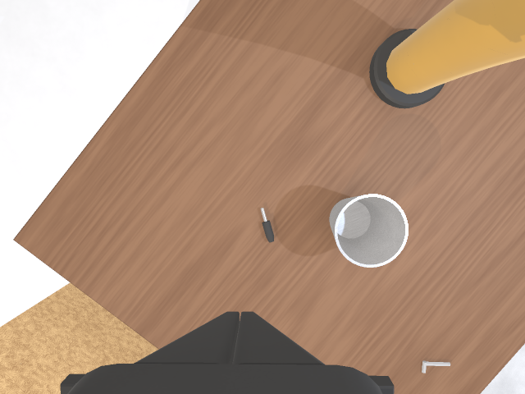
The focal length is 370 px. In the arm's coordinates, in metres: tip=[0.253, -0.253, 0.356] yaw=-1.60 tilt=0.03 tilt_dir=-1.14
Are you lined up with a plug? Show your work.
Plug: at (267, 227)
Where the gripper would land: (249, 221)
Gap right in the picture ≈ 0.022 m
Gap up in the picture ≈ -0.006 m
Picture right, in the arm's axes = (cos(yaw), sin(yaw)) = (cos(-1.60), sin(-1.60)) = (-0.029, -1.000)
Picture up, in the arm's axes = (-sin(yaw), cos(yaw)) = (1.000, -0.029)
Move = gap right * picture right + gap up * picture up = 0.022 * (-0.029, -1.000) + (-0.006) * (1.000, -0.029) = (-0.007, -0.022) m
Target = tip + move = (0.253, -0.253) + (-0.007, -0.022) = (0.246, -0.275) m
Length of the move = sqrt((-0.007)^2 + (-0.022)^2) = 0.023 m
Lined up (within 0.02 m)? 0.023 >= 0.02, so no
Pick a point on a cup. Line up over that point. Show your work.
Cup: at (369, 229)
Where the gripper would land: (249, 221)
Gap right in the picture ≈ 0.150 m
Gap up in the picture ≈ -0.009 m
Picture right, in the arm's axes = (cos(yaw), sin(yaw)) = (cos(-1.60), sin(-1.60)) = (-0.029, -1.000)
Picture up, in the arm's axes = (-sin(yaw), cos(yaw)) = (1.000, -0.029)
Move = gap right * picture right + gap up * picture up = 0.150 * (-0.029, -1.000) + (-0.009) * (1.000, -0.029) = (-0.013, -0.150) m
Target = tip + move = (0.253, -0.253) + (-0.013, -0.150) = (0.240, -0.403) m
Length of the move = sqrt((-0.013)^2 + (-0.150)^2) = 0.151 m
Lined up to begin with (within 0.02 m)? 0.151 >= 0.02, so no
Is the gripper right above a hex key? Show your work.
Hex key: at (433, 364)
Where the gripper would land: (249, 221)
Gap right in the picture ≈ 0.243 m
Gap up in the picture ≈ -0.187 m
Picture right, in the arm's axes = (cos(yaw), sin(yaw)) = (cos(-1.60), sin(-1.60)) = (-0.029, -1.000)
Picture up, in the arm's axes = (-sin(yaw), cos(yaw)) = (1.000, -0.029)
Move = gap right * picture right + gap up * picture up = 0.243 * (-0.029, -1.000) + (-0.187) * (1.000, -0.029) = (-0.194, -0.238) m
Target = tip + move = (0.253, -0.253) + (-0.194, -0.238) = (0.059, -0.491) m
Length of the move = sqrt((-0.194)^2 + (-0.238)^2) = 0.307 m
Lined up (within 0.02 m)? 0.307 >= 0.02, so no
